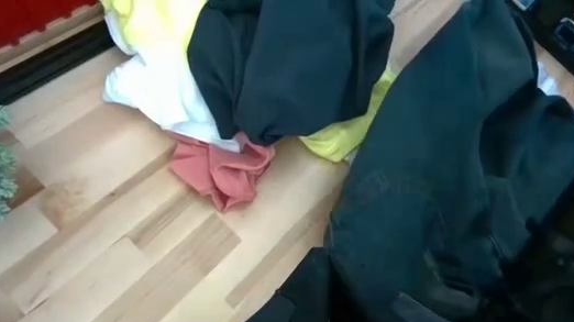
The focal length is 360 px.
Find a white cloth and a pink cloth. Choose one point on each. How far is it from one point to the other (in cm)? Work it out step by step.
White cloth: pixel (165, 93), depth ~ 34.7 cm
Pink cloth: pixel (221, 170), depth ~ 35.4 cm
Gap across the image ~ 9.2 cm
Depth gap = 35.4 - 34.7 = 0.7 cm
Total distance = sqrt(gap across the image**2 + depth gap**2) = sqrt(9.2**2 + 0.7**2) = 9.2 cm
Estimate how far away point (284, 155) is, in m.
0.42
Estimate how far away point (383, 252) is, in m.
0.31
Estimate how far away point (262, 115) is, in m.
0.34
